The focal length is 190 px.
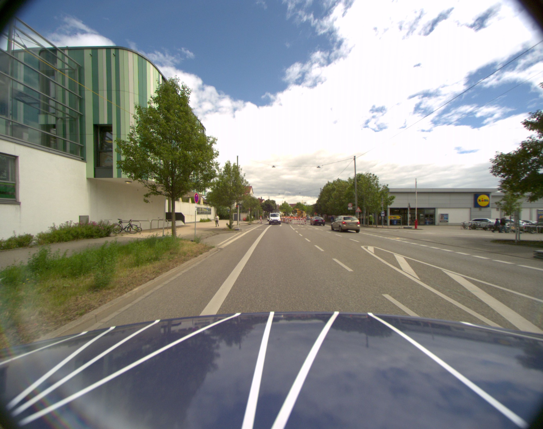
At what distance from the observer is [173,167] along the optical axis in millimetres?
6739

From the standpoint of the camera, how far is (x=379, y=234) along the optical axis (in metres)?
17.0

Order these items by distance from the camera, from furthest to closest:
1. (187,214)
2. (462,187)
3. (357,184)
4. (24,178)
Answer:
(462,187) → (187,214) → (357,184) → (24,178)

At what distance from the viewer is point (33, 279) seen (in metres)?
4.29

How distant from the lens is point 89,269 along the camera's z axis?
454 centimetres

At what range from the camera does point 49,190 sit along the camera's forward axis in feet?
31.7

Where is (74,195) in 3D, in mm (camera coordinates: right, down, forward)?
(-11271, -1186, 10843)

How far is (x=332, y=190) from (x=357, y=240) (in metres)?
34.0

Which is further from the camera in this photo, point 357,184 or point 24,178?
point 357,184

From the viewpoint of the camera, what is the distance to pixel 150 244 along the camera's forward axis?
7.85 meters

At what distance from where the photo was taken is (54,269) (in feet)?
15.9

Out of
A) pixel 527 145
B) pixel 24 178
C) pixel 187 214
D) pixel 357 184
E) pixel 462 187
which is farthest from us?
pixel 462 187

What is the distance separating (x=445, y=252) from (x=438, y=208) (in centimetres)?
3534

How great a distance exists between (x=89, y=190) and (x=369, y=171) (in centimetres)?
2981

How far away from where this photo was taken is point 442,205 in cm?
3508

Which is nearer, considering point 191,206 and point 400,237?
point 400,237

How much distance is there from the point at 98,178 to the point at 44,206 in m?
2.85

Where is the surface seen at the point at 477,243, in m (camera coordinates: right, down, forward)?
(11.42, 1.52, 10.62)

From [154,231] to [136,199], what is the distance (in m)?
2.95

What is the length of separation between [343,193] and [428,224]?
53.1 ft

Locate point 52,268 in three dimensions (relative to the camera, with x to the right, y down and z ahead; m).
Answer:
(-5.64, 1.32, 4.88)

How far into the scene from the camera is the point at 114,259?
212 inches

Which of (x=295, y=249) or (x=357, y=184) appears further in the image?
(x=357, y=184)
